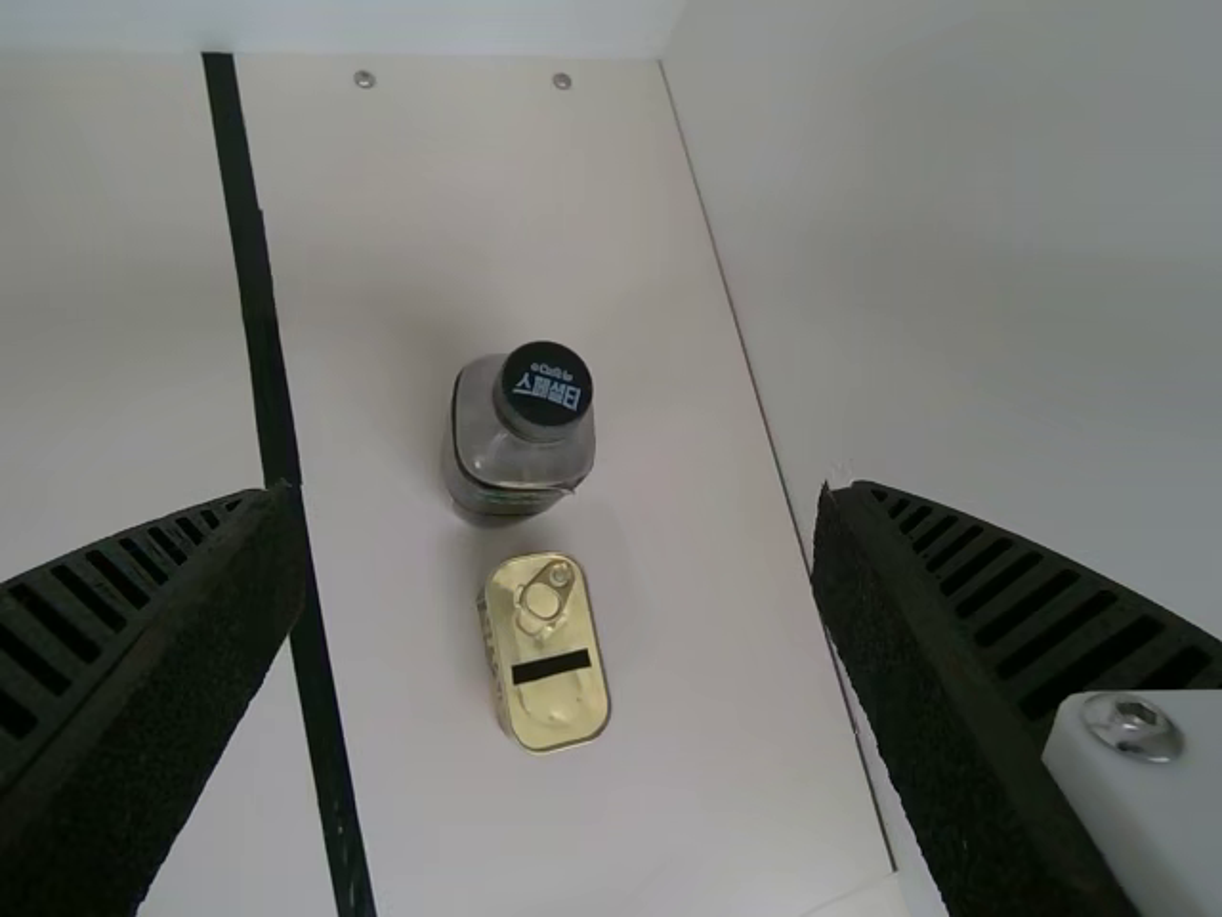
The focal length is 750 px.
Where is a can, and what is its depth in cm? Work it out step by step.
Position in the image: (537, 619)
Endpoints: (523, 557), (562, 748)
Size in pixels = √((562 − 523)² + (748 − 557)²) = 195 px
True size ≈ 10.0 cm
Distance from the camera = focal length × true size / size in pixels = 750 × 10.0 / 195 = 38.5 cm
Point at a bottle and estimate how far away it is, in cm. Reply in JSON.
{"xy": [520, 430], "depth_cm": 30.7}
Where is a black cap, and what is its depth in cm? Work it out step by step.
Position in the image: (545, 390)
Endpoints: (545, 342), (545, 436)
Size in pixels = 436 − 342 = 94 px
True size ≈ 3.9 cm
Distance from the camera = focal length × true size / size in pixels = 750 × 3.9 / 94 = 31.1 cm
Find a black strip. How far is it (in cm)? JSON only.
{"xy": [273, 409], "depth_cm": 43.2}
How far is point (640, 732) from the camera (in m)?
0.44
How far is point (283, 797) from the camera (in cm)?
38.2
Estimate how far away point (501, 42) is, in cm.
53.4
